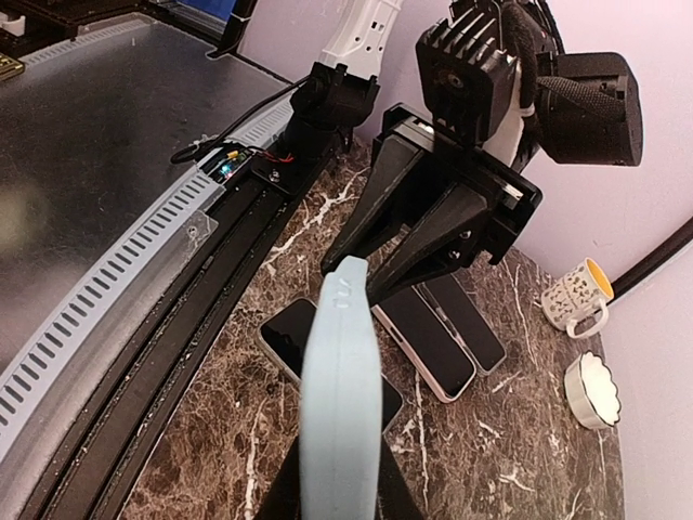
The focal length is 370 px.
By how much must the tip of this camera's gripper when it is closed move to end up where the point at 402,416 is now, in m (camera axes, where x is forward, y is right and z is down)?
(0.247, 0.065, 0.101)

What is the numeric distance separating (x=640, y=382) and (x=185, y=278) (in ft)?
2.712

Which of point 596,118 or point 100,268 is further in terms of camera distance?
point 100,268

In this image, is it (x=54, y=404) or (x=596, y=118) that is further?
(x=54, y=404)

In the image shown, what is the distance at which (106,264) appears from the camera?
0.284 meters

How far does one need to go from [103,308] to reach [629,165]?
1.275ft

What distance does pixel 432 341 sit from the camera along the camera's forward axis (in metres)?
0.404

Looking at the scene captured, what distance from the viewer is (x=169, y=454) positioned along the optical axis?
0.740 ft

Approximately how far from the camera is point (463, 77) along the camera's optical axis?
11.7 cm

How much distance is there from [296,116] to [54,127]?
307 millimetres

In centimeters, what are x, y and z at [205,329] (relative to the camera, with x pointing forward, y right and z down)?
(30.2, -11.3, 5.9)

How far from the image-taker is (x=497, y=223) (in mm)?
186

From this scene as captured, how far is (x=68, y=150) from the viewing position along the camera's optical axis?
12.79 inches

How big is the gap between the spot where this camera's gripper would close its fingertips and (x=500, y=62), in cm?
13.4

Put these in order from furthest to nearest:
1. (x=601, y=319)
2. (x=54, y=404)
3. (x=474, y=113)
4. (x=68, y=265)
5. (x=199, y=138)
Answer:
(x=601, y=319) > (x=199, y=138) > (x=68, y=265) > (x=54, y=404) > (x=474, y=113)

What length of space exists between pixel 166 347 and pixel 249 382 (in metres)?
0.075

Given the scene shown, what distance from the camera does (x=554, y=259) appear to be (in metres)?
0.749

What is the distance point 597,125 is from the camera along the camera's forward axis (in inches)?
6.49

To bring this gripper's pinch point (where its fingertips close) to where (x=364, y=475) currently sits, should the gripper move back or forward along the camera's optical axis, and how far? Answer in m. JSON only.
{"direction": "back", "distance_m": 0.046}

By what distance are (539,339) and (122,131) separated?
0.679m

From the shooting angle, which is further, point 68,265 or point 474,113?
point 68,265

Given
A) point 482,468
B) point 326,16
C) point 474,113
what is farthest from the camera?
point 326,16

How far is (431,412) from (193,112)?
48.4 cm

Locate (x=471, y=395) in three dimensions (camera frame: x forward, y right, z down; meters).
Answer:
(0.399, 0.160, 0.159)

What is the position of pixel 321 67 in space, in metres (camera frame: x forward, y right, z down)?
(0.398, -0.018, -0.228)

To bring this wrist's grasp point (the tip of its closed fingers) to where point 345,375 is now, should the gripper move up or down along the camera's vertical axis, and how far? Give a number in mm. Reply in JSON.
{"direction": "up", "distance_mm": 35}

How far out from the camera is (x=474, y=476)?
1.087 ft
